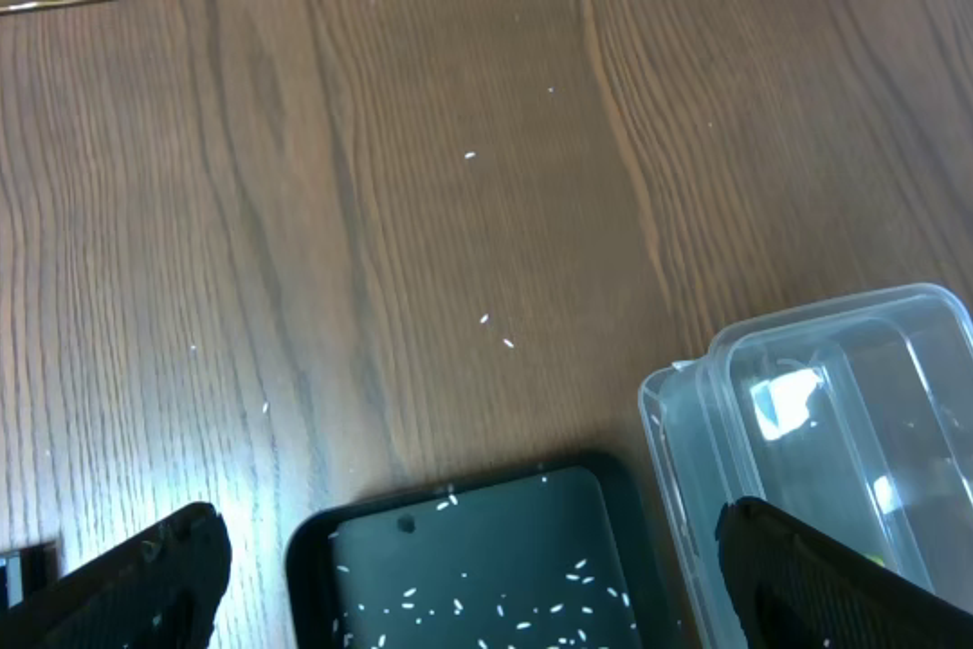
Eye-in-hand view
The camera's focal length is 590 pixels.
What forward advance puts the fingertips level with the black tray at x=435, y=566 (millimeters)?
Roughly 164 mm.
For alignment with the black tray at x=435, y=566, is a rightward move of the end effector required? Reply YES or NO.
NO.
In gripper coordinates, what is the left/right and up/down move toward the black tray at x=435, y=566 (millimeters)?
Left by 19 mm and down by 193 mm.
